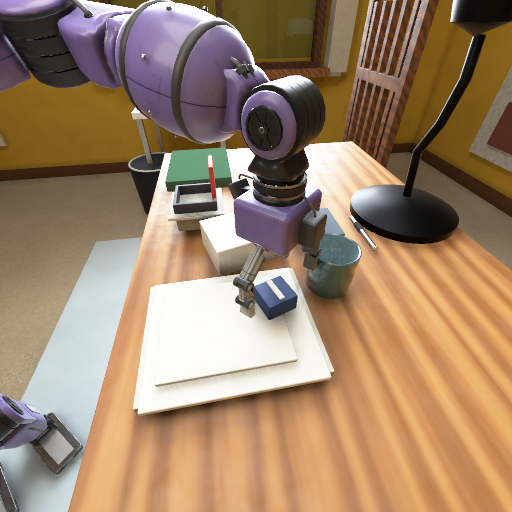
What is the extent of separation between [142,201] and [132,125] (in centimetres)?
99.2

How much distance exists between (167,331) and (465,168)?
3.043 m

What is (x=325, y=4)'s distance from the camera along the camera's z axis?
2106mm

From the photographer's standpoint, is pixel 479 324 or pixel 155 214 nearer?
pixel 479 324

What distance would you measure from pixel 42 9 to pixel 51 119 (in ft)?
9.282

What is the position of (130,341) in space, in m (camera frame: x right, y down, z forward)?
(-0.207, 0.141, 0.446)

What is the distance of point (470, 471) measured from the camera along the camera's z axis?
314 mm

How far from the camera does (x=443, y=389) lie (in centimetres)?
38.4

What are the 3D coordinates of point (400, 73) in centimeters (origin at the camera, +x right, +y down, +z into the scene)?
(61.1, -77.2, 114.7)

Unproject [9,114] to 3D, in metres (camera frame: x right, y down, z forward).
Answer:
(-2.151, -1.235, 2.365)

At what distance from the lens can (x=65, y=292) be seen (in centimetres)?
155.1

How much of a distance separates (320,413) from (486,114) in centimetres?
294.8

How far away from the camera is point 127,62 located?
0.273 meters

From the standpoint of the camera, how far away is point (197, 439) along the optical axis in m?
0.341

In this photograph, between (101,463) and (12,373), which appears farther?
(12,373)

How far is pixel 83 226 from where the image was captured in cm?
204.7

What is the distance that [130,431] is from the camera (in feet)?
1.143

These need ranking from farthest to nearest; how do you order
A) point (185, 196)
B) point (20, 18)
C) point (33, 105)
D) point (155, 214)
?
point (33, 105) → point (155, 214) → point (185, 196) → point (20, 18)

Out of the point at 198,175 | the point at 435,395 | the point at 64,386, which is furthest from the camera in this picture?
the point at 64,386

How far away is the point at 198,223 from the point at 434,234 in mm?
548

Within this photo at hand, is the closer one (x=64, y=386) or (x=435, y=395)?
(x=435, y=395)

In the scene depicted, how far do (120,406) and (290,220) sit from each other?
340 millimetres

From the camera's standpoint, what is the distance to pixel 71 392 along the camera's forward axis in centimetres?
112.1
